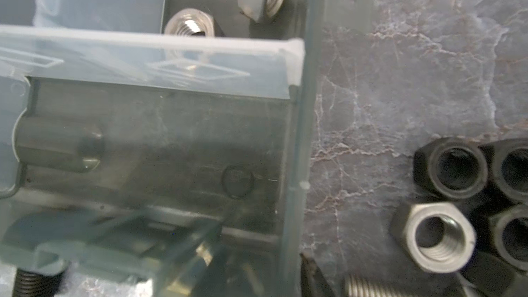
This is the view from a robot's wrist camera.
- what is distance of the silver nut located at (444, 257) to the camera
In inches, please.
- 3.5 inches
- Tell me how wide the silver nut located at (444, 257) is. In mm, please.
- 24 millimetres
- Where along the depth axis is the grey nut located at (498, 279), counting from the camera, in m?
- 0.080 metres
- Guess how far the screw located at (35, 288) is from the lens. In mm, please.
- 110 millimetres
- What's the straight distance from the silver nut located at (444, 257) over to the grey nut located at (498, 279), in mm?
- 15 millimetres
